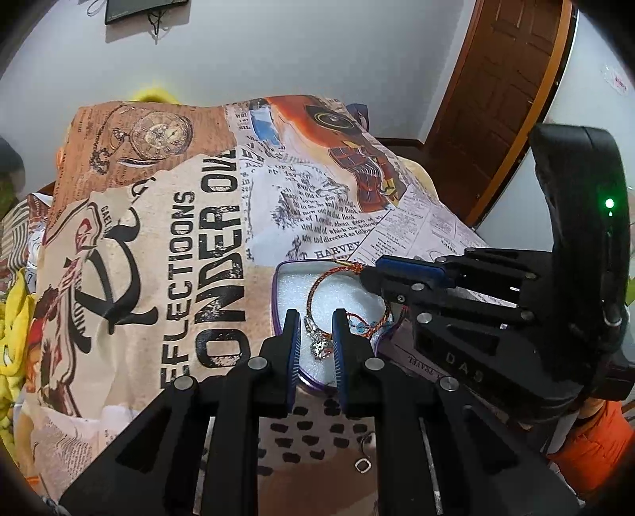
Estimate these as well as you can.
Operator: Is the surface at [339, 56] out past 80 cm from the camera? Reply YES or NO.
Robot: YES
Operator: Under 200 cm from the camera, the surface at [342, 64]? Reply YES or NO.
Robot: YES
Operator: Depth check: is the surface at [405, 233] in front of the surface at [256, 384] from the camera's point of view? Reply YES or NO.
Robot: NO
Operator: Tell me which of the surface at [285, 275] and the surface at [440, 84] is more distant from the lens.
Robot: the surface at [440, 84]
